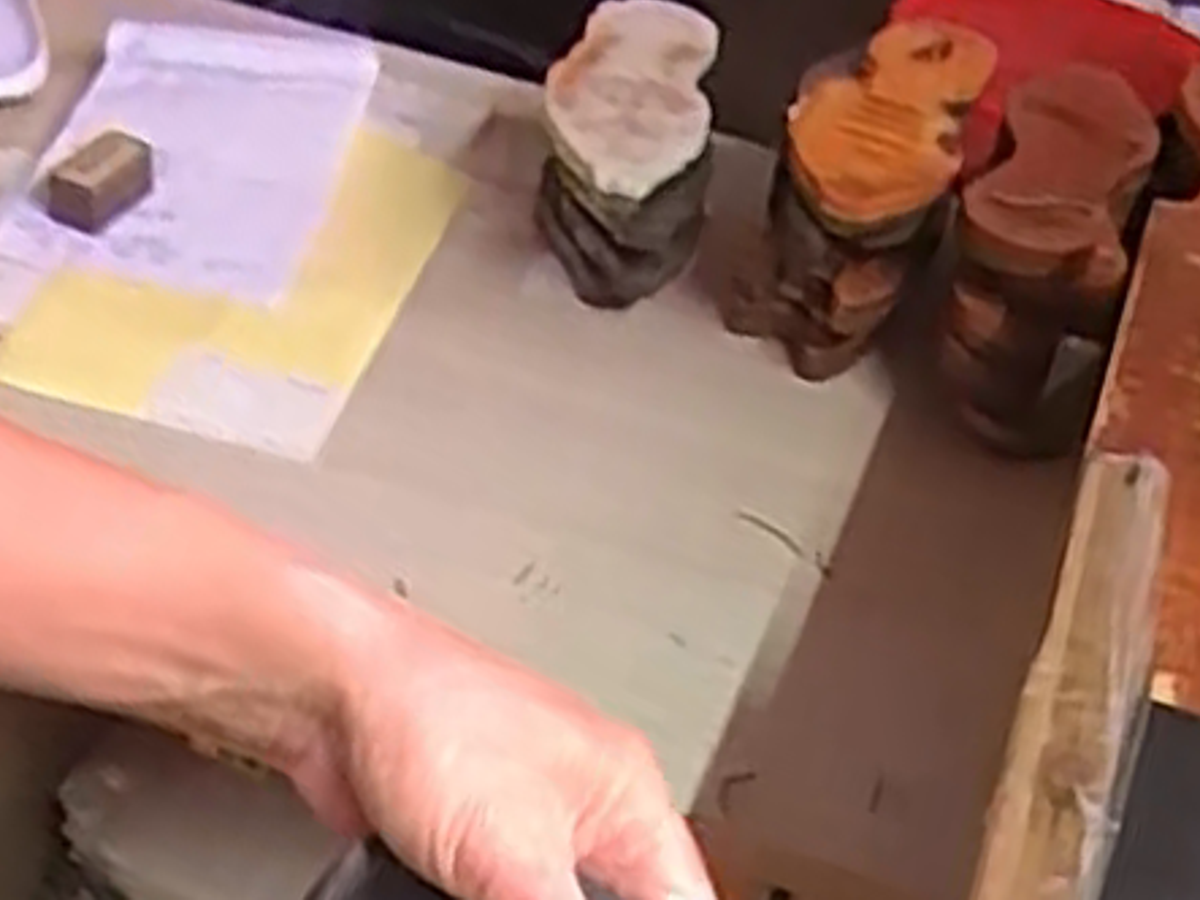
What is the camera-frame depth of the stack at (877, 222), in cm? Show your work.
Opposite edges: (925, 18), (803, 379)
Real span across the line of sight ~ 26.3 cm
Span in pixels = sqrt((925 - 803)**2 + (379 - 18)**2) = 381 px
Focal length ~ 1770 px
Distance from the camera = focal length * real span / span in pixels = 1770 * 26.3 / 381 = 122.2 cm
